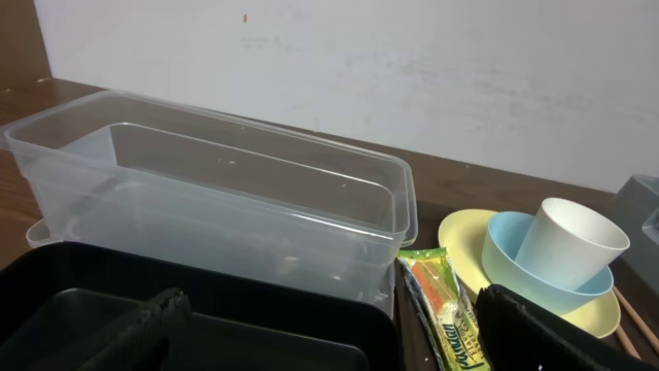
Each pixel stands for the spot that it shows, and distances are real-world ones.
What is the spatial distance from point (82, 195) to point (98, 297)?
0.259 feet

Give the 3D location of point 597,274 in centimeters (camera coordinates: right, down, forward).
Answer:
(25.5, 8.5, 31.7)

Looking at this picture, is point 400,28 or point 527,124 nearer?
point 400,28

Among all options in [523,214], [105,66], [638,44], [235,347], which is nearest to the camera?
[235,347]

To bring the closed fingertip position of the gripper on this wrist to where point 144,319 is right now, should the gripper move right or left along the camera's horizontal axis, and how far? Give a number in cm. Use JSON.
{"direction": "left", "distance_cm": 4.0}

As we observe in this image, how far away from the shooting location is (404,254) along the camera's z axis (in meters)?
0.336

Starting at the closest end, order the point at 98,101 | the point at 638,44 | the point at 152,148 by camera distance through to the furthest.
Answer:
the point at 98,101 < the point at 152,148 < the point at 638,44

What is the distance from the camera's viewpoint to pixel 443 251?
0.338 m

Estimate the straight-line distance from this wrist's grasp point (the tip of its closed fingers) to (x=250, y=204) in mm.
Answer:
151

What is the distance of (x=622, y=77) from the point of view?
521 millimetres

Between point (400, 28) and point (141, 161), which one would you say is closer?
point (141, 161)

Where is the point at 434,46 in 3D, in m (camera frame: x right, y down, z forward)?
(0.161, -0.219, 0.524)

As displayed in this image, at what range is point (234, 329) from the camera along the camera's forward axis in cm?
25.2

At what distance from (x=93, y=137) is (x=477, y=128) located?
0.553 m

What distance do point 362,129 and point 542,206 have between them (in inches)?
13.41

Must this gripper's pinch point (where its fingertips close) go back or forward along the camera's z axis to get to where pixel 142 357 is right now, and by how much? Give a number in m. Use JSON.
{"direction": "back", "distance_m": 0.022}

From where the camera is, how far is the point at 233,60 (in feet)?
1.846

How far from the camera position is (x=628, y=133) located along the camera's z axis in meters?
0.561

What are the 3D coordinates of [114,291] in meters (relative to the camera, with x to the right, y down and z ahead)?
(-0.169, 0.082, 0.258)

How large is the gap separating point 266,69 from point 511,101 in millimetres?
414

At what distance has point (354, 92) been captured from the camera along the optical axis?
57.0cm

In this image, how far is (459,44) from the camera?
519mm

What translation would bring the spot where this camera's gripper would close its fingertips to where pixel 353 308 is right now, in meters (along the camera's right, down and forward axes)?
(0.017, 0.056, 0.150)

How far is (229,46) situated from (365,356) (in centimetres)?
50.7

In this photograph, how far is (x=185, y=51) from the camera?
1.845 ft

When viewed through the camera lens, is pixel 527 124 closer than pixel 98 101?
No

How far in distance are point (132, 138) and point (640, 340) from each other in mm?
545
